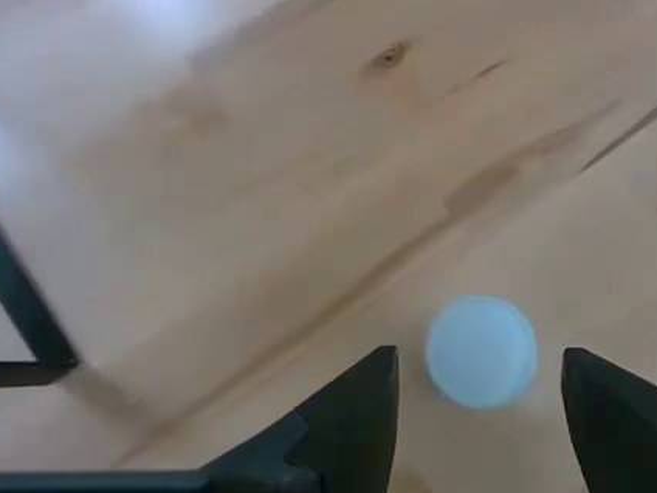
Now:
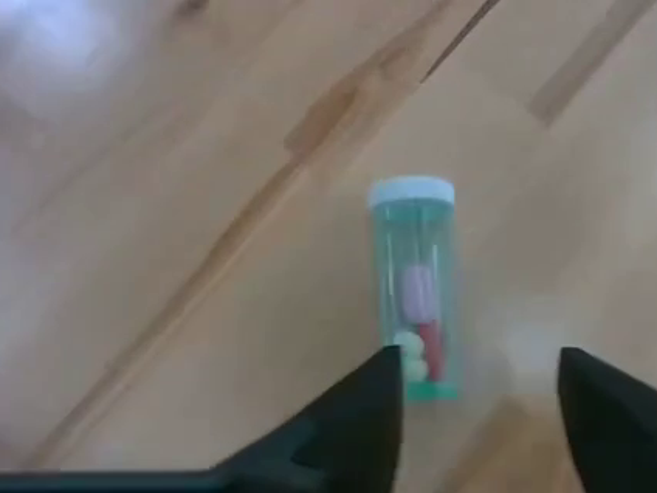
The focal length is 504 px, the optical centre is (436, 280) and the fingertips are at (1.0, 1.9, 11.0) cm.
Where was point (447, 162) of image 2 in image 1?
[582, 250]
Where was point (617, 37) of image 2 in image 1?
out of view
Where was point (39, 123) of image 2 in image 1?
[232, 133]
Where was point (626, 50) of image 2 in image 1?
out of view
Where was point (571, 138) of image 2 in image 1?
out of view
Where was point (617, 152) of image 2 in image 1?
out of view
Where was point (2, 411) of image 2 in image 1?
[151, 377]
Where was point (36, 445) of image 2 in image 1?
[172, 414]
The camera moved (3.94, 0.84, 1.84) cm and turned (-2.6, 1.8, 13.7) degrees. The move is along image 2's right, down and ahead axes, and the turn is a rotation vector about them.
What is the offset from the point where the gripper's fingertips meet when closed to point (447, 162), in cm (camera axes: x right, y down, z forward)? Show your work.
Same point in image 1: (582, 250)
Lens distortion: small
Corrected for the turn = (582, 250) rotated by (2.6, -1.8, -13.7) degrees = (552, 196)
Parallax in x = 552 - 447 = 105 px
Pixels from centre = 552 - 436 = 116 px
Depth = (focal length * move right - pixels from centre * move ahead) / parallax = (504 * 3.94 - 116 * 1.84) / 105 = (1985.76 - 213.44) / 105 = 1772.32 / 105 = 16.9 cm
Right of the camera = (x - centre x) * depth / focal length = (447 - 436) * 16.9 / 504 = 0.4 cm
Down from the camera = (y - centre y) * depth / focal length = (162 - 280) * 16.9 / 504 = -4.0 cm
Offset = (right, down, depth) - fingertips = (0.4, -4.0, 16.9) - (1.0, 1.9, 11.0) = (-0.6, -5.9, 5.9) cm
Would the fingertips close on that exact spot? no
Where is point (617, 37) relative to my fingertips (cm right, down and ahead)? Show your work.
Same point in image 1: out of view, so can't triangulate
Depth by eye: about 17.3 cm
Right of the camera = (x - centre x) * depth / focal length = (617 - 436) * 17.3 / 504 = 6.2 cm
Down from the camera = (y - centre y) * depth / focal length = (37 - 280) * 17.3 / 504 = -8.3 cm
Offset = (right, down, depth) - fingertips = (6.2, -8.3, 17.3) - (1.0, 1.9, 11.0) = (5.2, -10.2, 6.3) cm
Would the fingertips close on that exact spot? no
